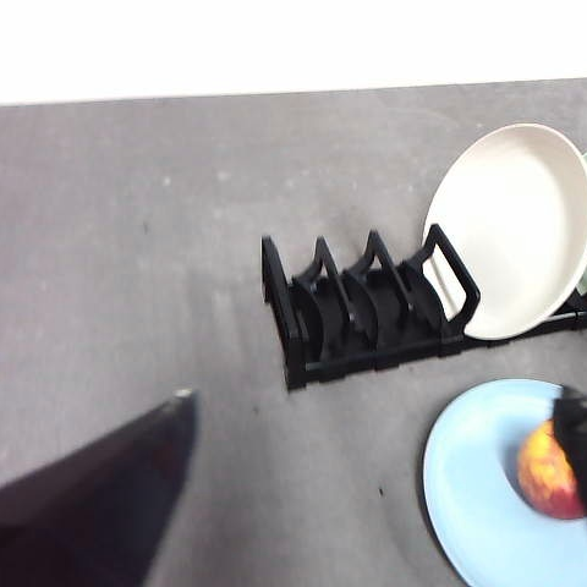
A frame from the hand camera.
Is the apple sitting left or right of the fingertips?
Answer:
Right.
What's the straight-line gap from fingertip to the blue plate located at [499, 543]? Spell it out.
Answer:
Thirty-four centimetres.
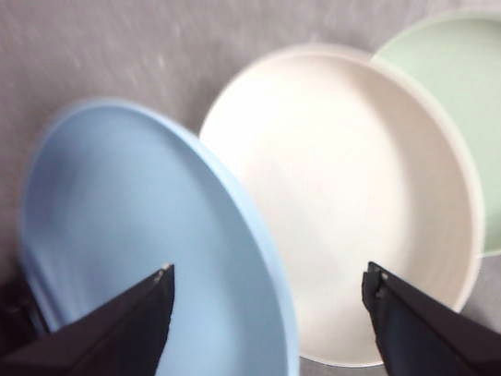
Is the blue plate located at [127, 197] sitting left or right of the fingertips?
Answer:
Left.
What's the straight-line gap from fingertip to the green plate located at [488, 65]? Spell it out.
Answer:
Thirty centimetres.
